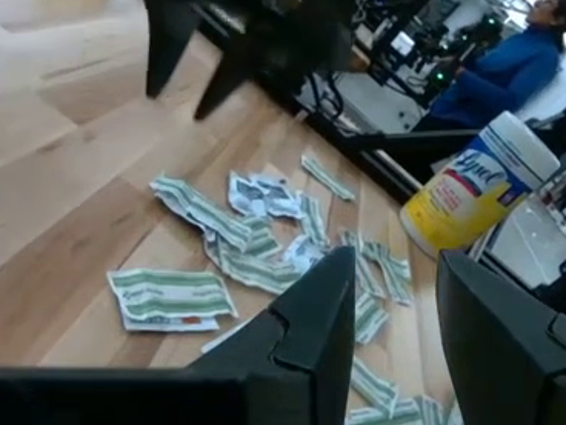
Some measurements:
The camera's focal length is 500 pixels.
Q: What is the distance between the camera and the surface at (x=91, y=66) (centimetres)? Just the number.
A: 45.9
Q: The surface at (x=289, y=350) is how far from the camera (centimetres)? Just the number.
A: 6.4
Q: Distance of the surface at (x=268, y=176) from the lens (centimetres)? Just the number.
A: 53.2
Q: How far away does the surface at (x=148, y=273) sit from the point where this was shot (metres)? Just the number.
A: 0.324
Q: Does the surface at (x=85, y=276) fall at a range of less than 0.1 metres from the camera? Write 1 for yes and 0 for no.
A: 0
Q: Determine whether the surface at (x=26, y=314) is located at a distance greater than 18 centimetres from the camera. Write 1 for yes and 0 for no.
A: 1
